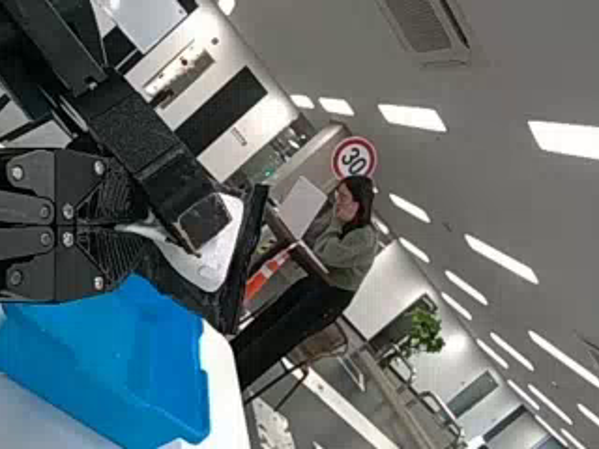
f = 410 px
Prompt: Which lies at the greater depth: the point at <367, 326> or the point at <545, 191>?
Response: the point at <367, 326>

Prompt: Checking: how far is the point at <553, 154> from my camera right now? A rough figure will do. Say it as you would aloud.
Response: three hundred centimetres

Prompt: Tell me the distance from the viewpoint to the point at <453, 137>. A rough figure will do. Say it as you would aloud.
Response: three hundred ninety-two centimetres

Prompt: How long would a straight line from the point at <551, 238> to the point at <553, 154> be? A rough figure will do. Say it as you would aloud.
Response: one hundred eleven centimetres

